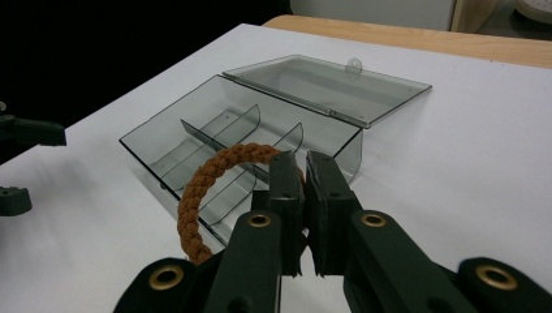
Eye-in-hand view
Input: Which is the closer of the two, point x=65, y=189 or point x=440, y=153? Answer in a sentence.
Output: Looking at point x=65, y=189 and point x=440, y=153, what sits nearer the lens is point x=440, y=153.
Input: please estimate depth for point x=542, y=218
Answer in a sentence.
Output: Measured from the camera, point x=542, y=218 is 0.172 meters away.
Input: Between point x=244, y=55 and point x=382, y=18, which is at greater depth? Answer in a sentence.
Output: Of the two, point x=244, y=55 and point x=382, y=18, the farther is point x=382, y=18.
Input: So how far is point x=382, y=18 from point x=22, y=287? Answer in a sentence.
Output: The estimated distance from point x=22, y=287 to point x=382, y=18 is 1.558 meters.
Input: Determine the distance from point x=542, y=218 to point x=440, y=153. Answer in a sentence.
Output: The direct distance between point x=542, y=218 and point x=440, y=153 works out to 0.073 meters.
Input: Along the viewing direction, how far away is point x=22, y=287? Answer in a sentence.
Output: From the look of it, point x=22, y=287 is 0.222 meters from the camera.
